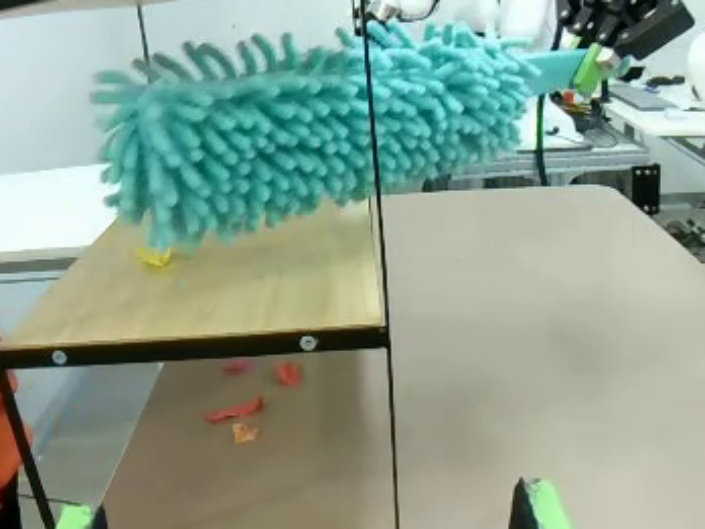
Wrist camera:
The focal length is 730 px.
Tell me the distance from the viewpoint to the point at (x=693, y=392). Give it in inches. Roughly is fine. roughly 22 in
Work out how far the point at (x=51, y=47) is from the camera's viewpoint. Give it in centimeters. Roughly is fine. roughly 243 cm
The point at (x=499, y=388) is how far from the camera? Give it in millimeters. roughly 593 mm
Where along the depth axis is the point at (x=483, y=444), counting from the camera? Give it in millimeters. roughly 521 mm
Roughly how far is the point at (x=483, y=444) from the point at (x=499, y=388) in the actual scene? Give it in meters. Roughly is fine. roughly 0.08 m
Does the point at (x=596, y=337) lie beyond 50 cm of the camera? yes
